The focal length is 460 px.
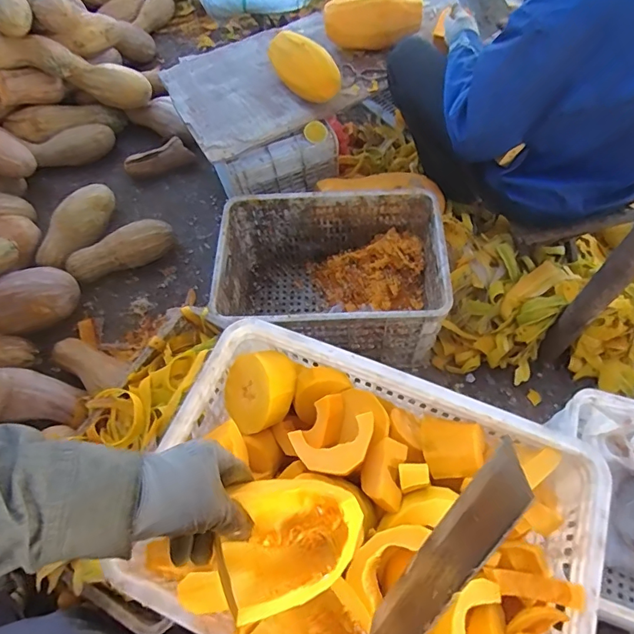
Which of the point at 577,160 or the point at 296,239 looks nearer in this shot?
the point at 577,160

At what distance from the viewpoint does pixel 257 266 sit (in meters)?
1.45

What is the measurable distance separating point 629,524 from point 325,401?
0.68 metres

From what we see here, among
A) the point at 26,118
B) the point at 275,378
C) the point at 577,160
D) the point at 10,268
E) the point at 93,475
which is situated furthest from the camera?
the point at 26,118

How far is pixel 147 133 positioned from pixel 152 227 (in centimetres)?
54.9

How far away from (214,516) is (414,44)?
1.26 meters

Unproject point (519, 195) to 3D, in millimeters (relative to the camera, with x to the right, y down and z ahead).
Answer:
(426, -255, 971)

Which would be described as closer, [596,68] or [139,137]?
[596,68]

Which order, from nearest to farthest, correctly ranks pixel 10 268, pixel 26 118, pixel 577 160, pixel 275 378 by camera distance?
pixel 275 378
pixel 577 160
pixel 10 268
pixel 26 118

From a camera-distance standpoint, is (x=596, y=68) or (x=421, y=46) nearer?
(x=596, y=68)

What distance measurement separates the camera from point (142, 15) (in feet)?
6.54

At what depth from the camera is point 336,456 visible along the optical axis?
1.904 ft

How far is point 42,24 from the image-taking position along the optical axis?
1.57 meters

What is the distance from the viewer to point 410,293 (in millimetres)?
1287

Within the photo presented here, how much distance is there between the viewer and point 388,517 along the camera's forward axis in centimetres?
56.4

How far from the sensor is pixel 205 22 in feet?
6.76

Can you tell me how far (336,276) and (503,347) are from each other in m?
0.49

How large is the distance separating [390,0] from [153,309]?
3.624 ft

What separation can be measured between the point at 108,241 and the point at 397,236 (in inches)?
34.86

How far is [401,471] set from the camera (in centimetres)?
56.3

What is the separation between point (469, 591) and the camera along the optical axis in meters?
0.50

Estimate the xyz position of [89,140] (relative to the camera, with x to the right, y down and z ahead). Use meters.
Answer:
(-0.849, -0.658, 1.724)

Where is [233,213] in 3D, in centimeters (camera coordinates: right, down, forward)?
(-22.3, -27.6, 122.8)
